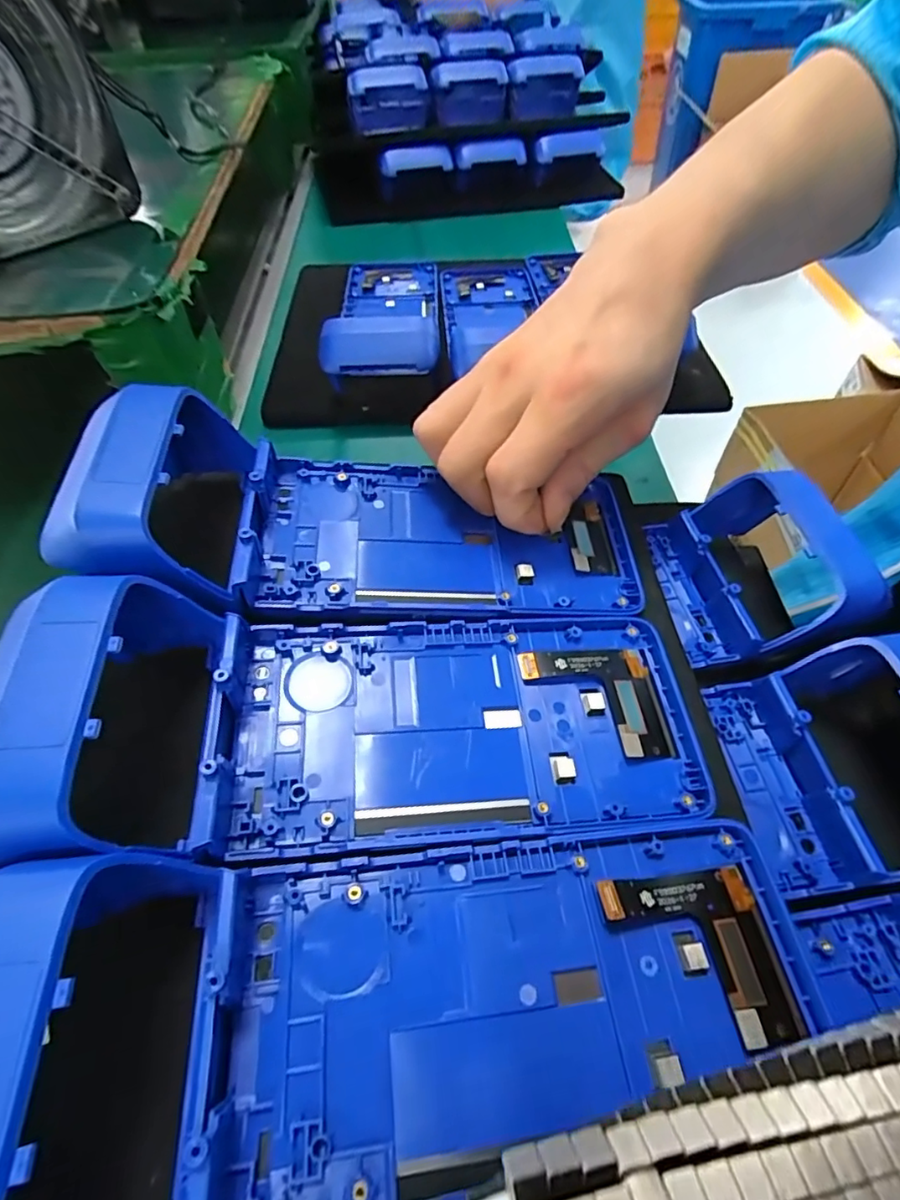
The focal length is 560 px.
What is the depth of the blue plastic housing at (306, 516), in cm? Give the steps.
Opposite edges: (64, 474), (643, 604)
Actual size ≈ 25.2 cm
Size in the image = sqrt((643 - 64)^2 + (604 - 474)^2) = 593 px
Distance = focal length * actual size / size in the image = 560 * 25.2 / 593 = 23.8 cm
